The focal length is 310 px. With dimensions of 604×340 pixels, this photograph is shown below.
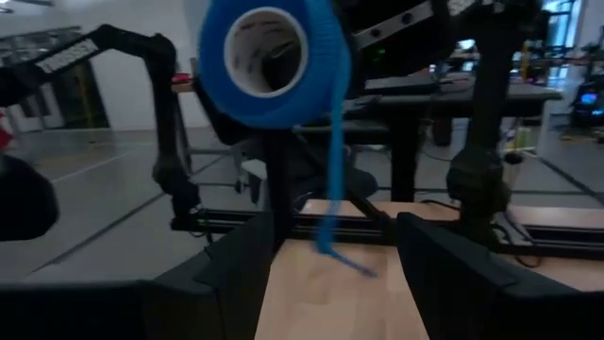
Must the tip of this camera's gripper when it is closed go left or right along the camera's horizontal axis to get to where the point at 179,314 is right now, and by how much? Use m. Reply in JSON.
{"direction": "left", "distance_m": 0.029}

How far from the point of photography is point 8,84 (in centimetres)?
43.1

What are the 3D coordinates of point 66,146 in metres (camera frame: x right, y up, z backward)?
(-3.968, 0.418, -5.027)

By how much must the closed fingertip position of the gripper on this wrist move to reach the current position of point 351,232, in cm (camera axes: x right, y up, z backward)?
(8.2, -10.2, -49.9)

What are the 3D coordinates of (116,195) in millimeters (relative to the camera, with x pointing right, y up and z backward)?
(-1824, -223, -2935)

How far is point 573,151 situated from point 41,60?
4267 mm

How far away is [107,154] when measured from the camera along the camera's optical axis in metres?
4.417

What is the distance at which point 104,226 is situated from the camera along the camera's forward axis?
2355 millimetres

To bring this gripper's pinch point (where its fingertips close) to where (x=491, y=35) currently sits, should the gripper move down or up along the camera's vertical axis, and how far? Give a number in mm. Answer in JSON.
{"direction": "up", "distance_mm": 213}

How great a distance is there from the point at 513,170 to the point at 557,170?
2310 millimetres

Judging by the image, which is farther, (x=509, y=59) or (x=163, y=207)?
(x=163, y=207)

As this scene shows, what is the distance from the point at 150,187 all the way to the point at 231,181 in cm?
82.0

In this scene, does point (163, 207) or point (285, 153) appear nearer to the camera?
point (285, 153)

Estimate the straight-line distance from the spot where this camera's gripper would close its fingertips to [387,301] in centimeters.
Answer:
39.9

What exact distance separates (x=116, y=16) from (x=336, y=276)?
563.5 cm

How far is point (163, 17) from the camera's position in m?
4.553

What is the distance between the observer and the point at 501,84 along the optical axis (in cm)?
44.9

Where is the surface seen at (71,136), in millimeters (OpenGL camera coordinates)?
(-4083, 620, -5278)

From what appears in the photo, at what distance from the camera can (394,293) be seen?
0.466 m

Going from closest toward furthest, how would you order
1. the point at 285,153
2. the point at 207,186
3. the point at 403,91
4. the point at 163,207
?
1. the point at 285,153
2. the point at 403,91
3. the point at 163,207
4. the point at 207,186

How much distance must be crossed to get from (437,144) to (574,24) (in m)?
2.502

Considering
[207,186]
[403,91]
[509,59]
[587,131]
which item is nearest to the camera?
[509,59]

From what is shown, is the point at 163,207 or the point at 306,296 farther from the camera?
the point at 163,207

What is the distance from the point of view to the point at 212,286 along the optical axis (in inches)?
2.26

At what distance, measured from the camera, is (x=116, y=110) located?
16.482 ft

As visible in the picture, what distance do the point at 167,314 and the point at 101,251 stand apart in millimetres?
2453

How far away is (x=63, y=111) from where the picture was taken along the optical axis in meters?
5.147
